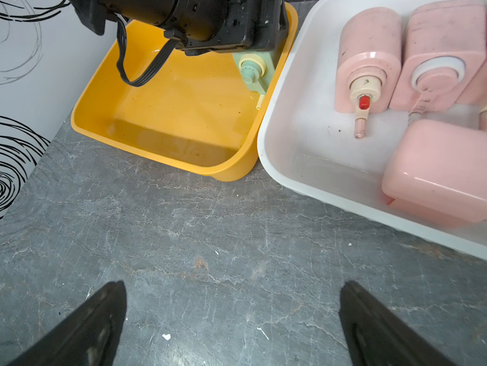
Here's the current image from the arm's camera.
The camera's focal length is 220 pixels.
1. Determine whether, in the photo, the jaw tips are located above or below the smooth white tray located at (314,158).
The jaw tips appear below the smooth white tray located at (314,158) in the photo.
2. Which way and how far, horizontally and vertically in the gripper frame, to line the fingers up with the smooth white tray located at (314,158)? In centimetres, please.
The gripper should go 10.0 centimeters to the right and 2.7 centimeters down.
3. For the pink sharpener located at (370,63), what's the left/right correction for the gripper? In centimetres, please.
Around 12.6 centimeters to the right.
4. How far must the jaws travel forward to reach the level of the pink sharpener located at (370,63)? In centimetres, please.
About 16.0 centimeters, forward only.
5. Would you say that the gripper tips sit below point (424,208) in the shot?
Yes.
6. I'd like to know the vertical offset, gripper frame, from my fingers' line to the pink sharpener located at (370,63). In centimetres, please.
Roughly 7.4 centimeters up.
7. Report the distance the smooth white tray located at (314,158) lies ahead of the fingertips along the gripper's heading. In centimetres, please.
18.6 centimeters ahead.
